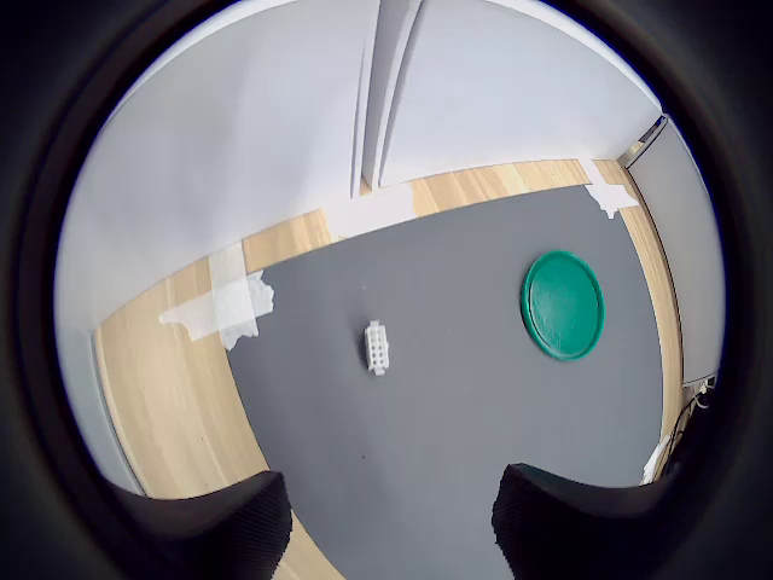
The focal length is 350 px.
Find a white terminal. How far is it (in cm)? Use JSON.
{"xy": [377, 344], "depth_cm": 19.6}
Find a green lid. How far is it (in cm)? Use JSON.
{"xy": [562, 299], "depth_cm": 23.2}
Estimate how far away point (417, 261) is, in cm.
23.1
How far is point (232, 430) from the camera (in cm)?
19.1
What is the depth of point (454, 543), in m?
0.18
